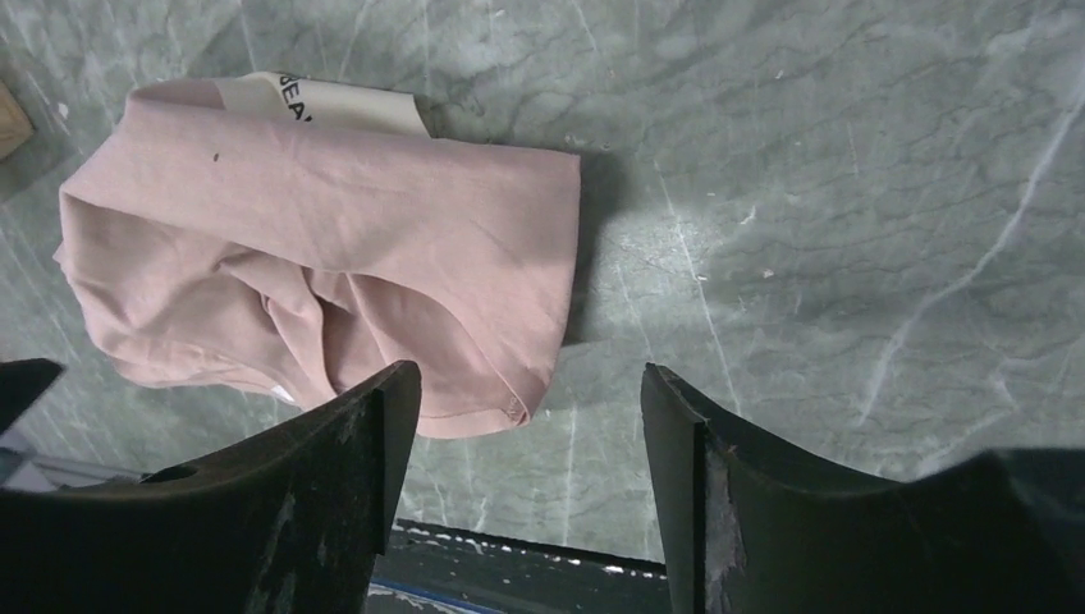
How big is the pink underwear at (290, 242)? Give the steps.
True span: about 17.1 cm
Opposite edges: (59, 200), (571, 293)
Apparent span = sqrt((571 - 59)^2 + (293 - 200)^2) = 520 px
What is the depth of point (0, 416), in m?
0.315
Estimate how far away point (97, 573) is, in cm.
4.8
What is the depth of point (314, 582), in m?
0.083
